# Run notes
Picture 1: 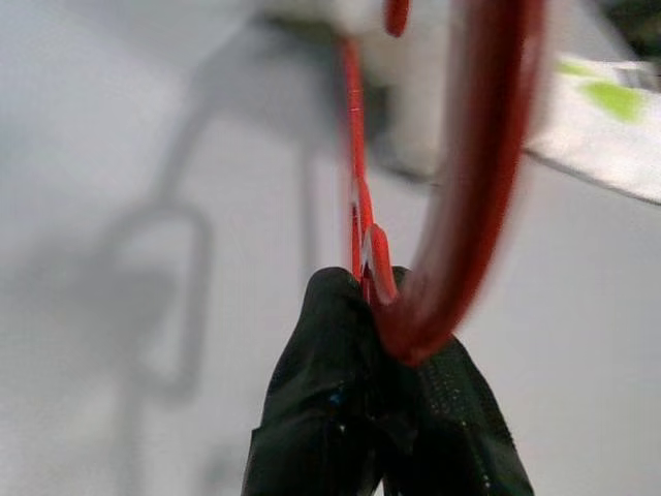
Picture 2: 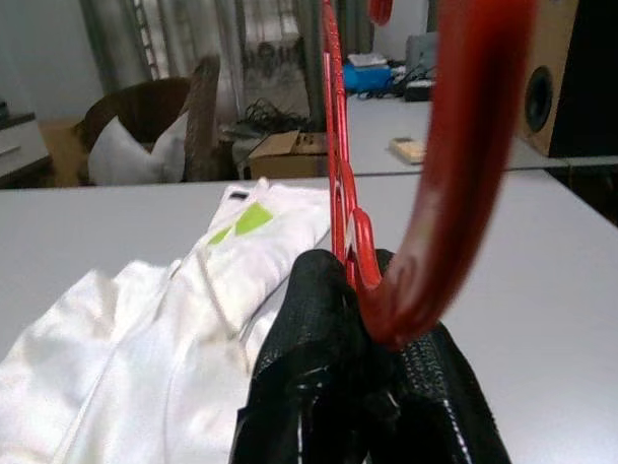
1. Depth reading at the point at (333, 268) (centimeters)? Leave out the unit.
7.9
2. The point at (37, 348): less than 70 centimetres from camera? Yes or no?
yes
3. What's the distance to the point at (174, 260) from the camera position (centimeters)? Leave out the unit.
48.8
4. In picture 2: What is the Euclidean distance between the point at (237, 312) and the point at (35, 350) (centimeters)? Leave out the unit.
17.7
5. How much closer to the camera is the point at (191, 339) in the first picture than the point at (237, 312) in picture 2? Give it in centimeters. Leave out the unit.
22.6
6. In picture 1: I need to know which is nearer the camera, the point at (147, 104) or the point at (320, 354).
point at (320, 354)
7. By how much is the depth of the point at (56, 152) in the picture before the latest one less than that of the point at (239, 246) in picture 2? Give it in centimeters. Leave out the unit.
32.2
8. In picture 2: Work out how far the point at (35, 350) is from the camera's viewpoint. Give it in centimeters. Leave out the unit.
35.9
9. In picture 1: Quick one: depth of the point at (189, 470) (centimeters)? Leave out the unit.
13.1
